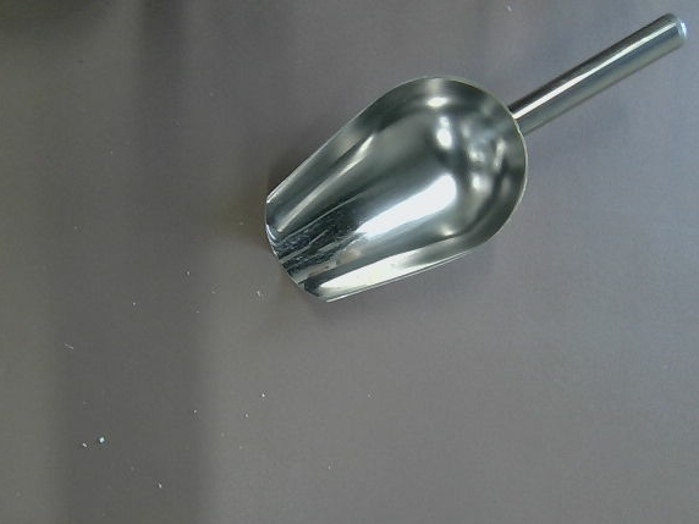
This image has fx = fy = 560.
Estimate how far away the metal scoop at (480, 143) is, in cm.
30.2
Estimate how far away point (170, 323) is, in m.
0.342
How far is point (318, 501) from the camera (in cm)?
35.3
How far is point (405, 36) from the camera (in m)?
0.335
